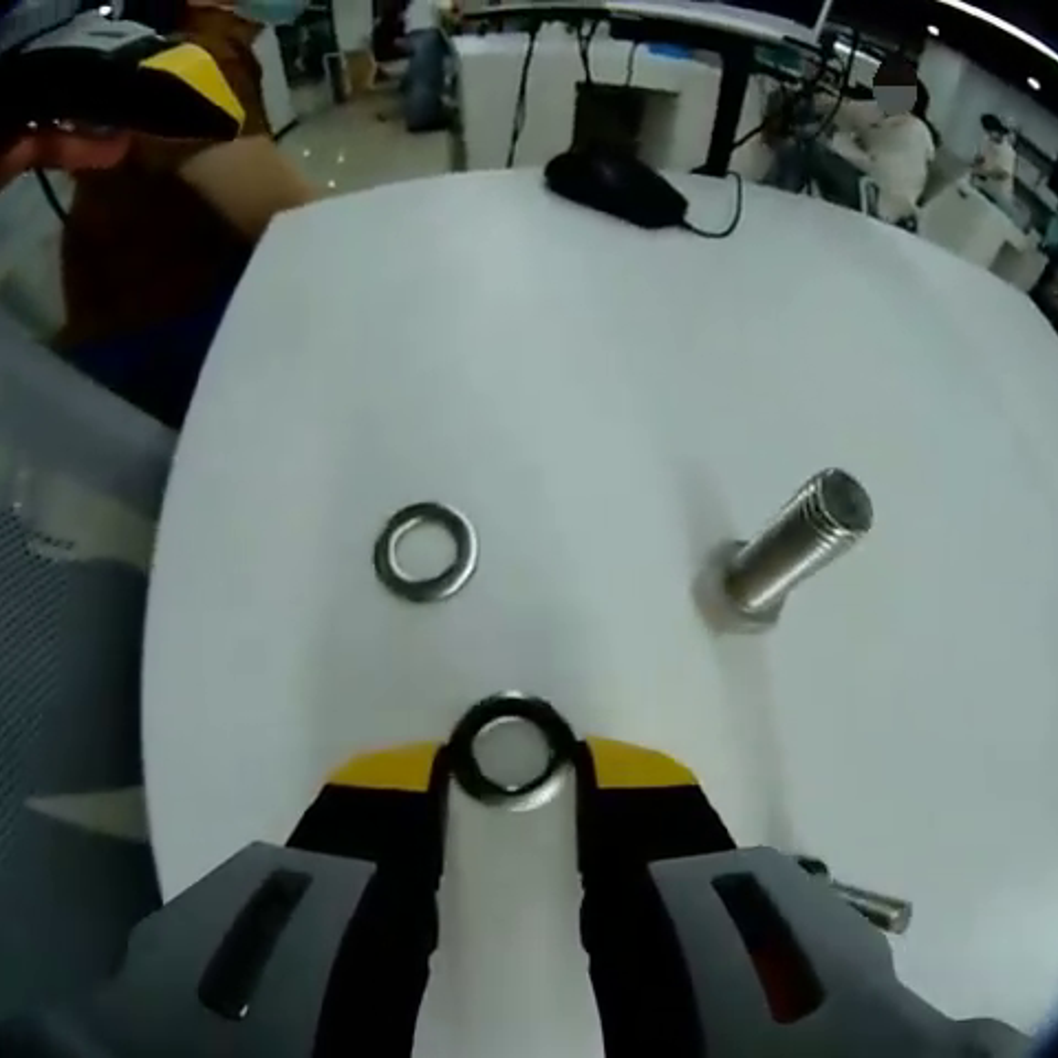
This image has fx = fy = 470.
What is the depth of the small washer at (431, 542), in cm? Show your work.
Physical size ≈ 3.5 cm
Endpoints: (404, 598), (449, 507)
Size in pixels = √((449 − 404)² + (598 − 507)²) = 102 px
Distance = focal length × physical size / size in pixels = 470 × 3.5 / 102 = 16.1 cm
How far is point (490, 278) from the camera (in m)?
0.225
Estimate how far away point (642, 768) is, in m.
0.087
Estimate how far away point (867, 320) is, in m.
0.214
